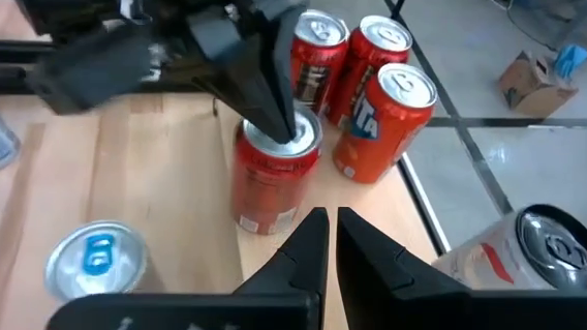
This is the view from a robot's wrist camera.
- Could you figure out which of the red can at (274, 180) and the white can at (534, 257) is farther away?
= red can
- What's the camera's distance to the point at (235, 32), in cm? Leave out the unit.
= 16.3
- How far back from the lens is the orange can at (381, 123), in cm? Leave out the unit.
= 28.8
